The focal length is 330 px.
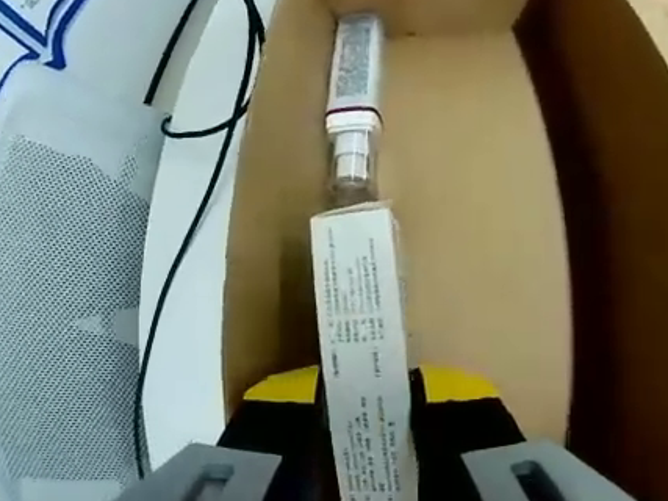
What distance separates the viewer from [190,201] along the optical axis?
0.216 meters

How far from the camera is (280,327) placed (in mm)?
119

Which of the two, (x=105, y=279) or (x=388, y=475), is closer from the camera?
(x=388, y=475)

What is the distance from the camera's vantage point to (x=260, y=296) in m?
0.109

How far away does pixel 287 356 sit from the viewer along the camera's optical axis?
0.399 feet

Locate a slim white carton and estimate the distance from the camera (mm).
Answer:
(363, 356), 97 mm

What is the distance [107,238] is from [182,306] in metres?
0.104

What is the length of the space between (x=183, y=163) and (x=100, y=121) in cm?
9.2

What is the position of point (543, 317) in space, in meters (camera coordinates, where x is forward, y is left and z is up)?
(0.133, -0.099, -0.034)

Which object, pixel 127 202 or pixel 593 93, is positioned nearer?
pixel 593 93

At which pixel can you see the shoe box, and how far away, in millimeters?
(618, 168), 102 millimeters

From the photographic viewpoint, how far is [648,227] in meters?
0.085

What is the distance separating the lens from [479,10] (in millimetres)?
150

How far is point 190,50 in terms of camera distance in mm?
1478

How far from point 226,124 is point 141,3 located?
1.858 meters

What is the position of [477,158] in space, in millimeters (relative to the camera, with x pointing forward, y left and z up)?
(156, -75, 48)

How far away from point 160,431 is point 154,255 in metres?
0.132

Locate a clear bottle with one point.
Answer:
[355,105]

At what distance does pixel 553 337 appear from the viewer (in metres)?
0.129

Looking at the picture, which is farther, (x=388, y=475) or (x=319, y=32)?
(x=319, y=32)
